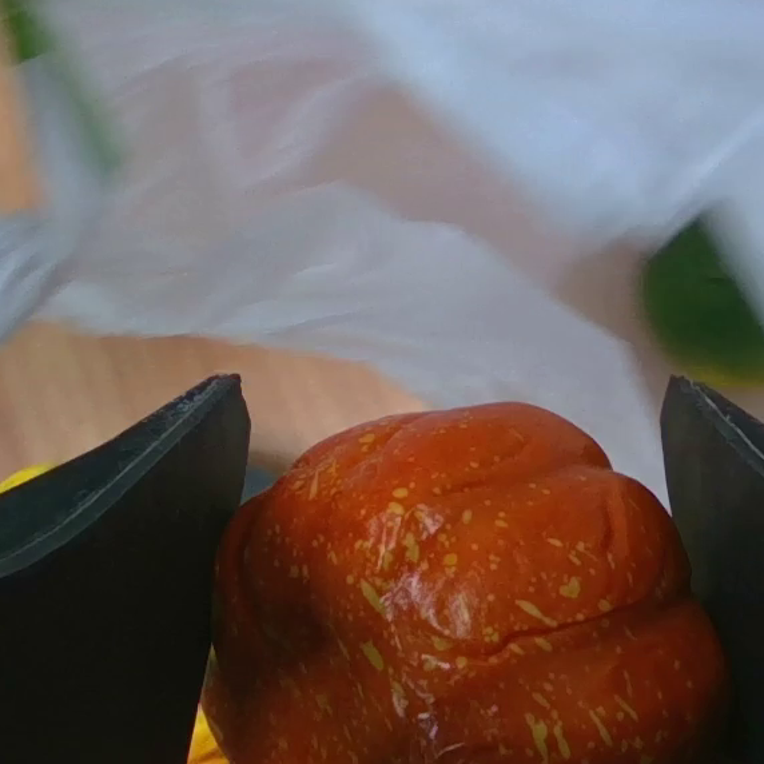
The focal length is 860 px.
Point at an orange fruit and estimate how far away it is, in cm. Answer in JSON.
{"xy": [473, 605], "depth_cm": 9.8}
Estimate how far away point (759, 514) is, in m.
0.099
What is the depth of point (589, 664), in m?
0.099
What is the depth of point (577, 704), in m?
0.096
